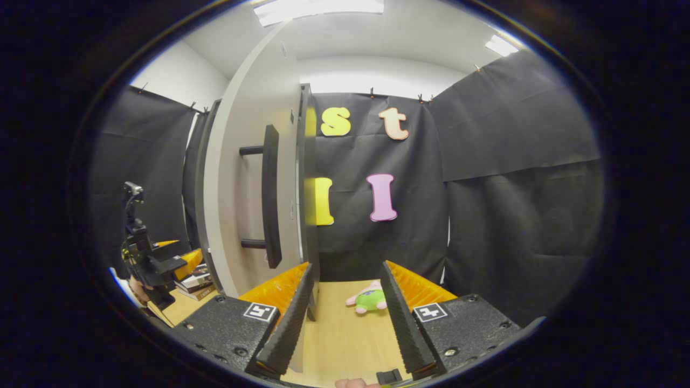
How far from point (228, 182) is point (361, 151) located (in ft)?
3.260

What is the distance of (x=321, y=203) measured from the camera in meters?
1.022

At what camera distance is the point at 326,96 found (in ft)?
3.502

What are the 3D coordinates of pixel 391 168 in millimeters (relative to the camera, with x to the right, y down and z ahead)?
(275, -206, 1023)

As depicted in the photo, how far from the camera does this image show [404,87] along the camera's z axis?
3.476 ft

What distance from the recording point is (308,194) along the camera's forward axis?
54.8cm

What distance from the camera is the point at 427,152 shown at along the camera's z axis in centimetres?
100.8

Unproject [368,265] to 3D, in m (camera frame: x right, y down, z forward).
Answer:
(0.144, 0.495, 1.019)

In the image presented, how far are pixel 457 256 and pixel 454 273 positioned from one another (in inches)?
5.85

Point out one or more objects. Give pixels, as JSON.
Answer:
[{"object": "dark bar handle", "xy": [269, 196]}]

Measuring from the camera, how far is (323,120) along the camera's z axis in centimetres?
105.3

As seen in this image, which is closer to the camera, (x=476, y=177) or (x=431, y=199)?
(x=476, y=177)

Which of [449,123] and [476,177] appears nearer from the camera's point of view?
[476,177]

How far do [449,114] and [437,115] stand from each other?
115 millimetres

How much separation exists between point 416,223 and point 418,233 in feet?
0.244

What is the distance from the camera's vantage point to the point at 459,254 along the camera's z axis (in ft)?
2.834

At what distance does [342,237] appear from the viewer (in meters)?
1.018

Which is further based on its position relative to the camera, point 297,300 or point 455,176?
point 455,176
